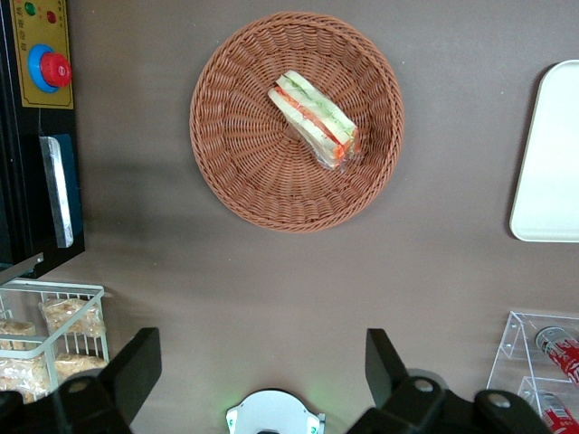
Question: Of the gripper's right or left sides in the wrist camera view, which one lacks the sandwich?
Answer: left

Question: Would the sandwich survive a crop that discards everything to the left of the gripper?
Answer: yes

